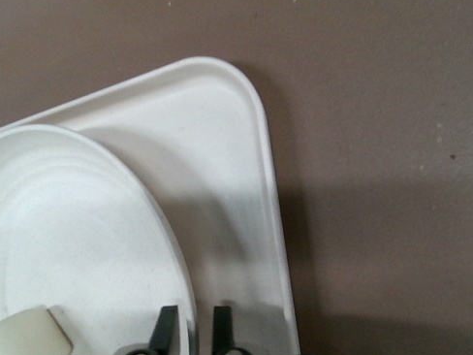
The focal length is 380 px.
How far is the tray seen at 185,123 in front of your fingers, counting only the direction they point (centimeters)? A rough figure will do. 2cm.
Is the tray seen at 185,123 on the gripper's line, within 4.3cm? No.
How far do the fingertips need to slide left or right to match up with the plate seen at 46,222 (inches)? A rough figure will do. Left 3in.
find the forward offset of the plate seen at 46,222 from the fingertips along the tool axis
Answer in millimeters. 47mm.
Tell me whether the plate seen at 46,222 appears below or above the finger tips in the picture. Above.
